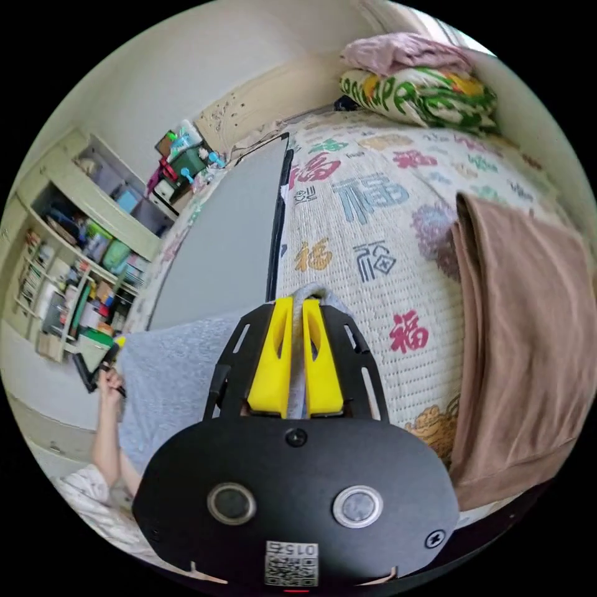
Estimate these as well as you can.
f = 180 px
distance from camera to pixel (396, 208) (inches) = 13.5
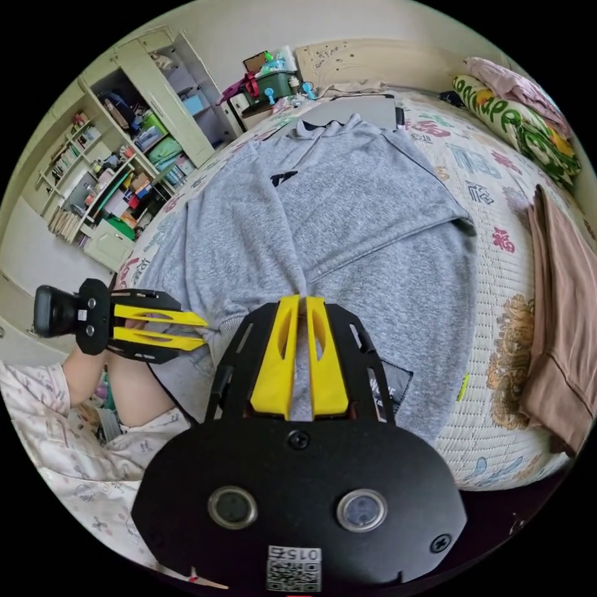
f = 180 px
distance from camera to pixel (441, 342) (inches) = 7.4
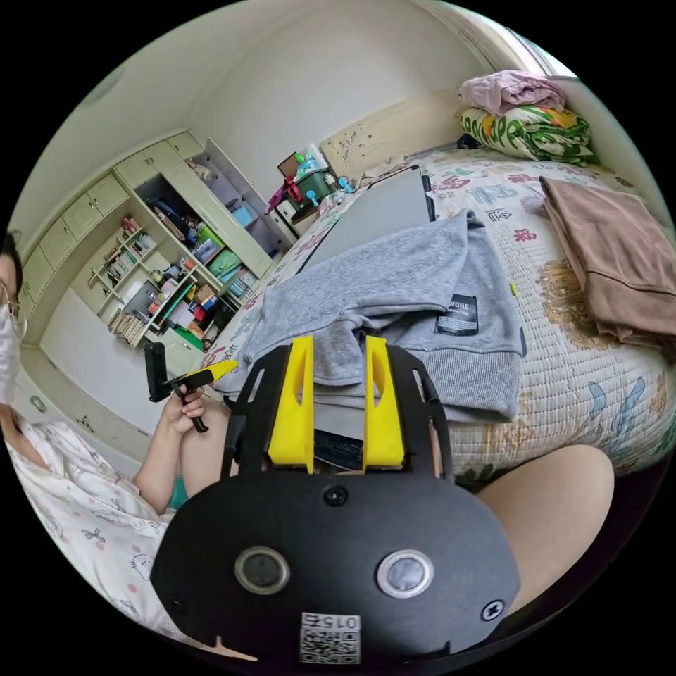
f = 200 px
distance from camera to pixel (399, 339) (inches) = 12.9
